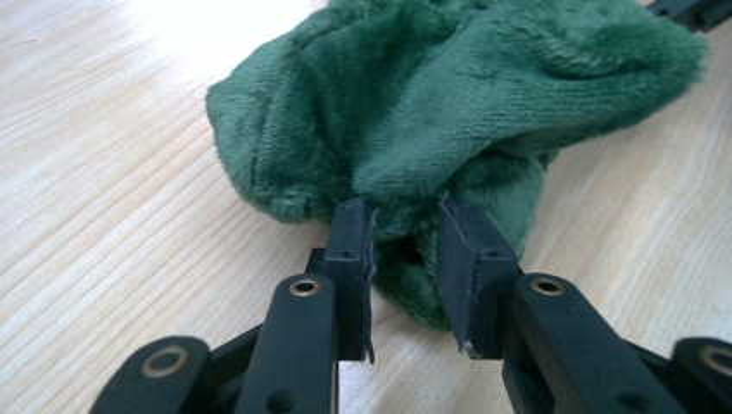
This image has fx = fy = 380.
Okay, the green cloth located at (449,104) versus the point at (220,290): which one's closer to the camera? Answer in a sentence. In the comparison between the green cloth located at (449,104) and the point at (220,290), the closer to the camera is the green cloth located at (449,104).
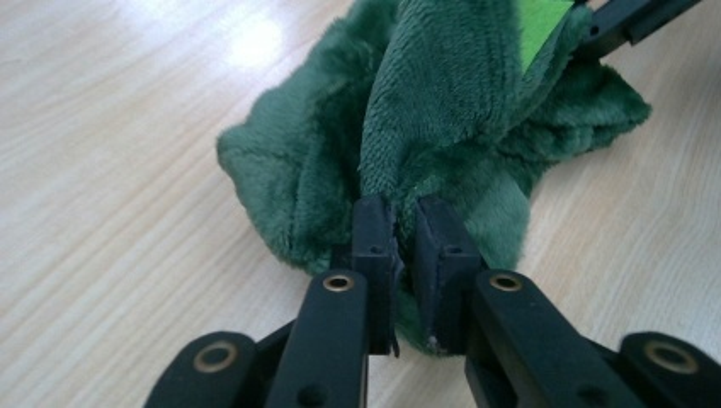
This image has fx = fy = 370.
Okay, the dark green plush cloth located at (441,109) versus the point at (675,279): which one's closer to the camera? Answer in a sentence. In the comparison between the dark green plush cloth located at (441,109) and the point at (675,279), the closer to the camera is the dark green plush cloth located at (441,109).
